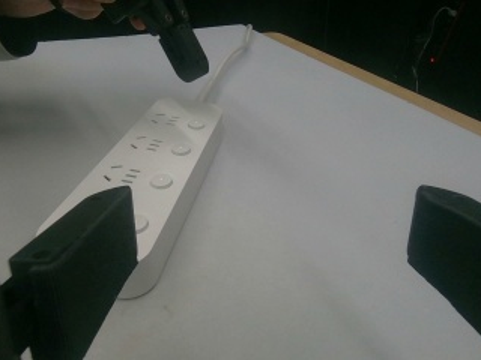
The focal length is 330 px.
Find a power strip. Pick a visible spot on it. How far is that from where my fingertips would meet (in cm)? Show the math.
Where the fingertips would meet: at (262, 198), depth ≈ 11.2 cm
Power strip: at (157, 162), depth ≈ 24.5 cm
Ahead = object depth - fingertip depth = 24.5 - 11.2 = 13.3 cm
Right of the fingertips ≈ -6.9 cm
Down from the fingertips ≈ -1.9 cm
Straight-line distance = sqrt(ahead^2 + right^2 + down^2) = sqrt(13.3^2 + (-6.9)^2 + (-1.9)^2) = 15.1 cm
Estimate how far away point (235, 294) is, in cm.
19.9
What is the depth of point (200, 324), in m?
0.18
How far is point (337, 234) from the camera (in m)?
0.25
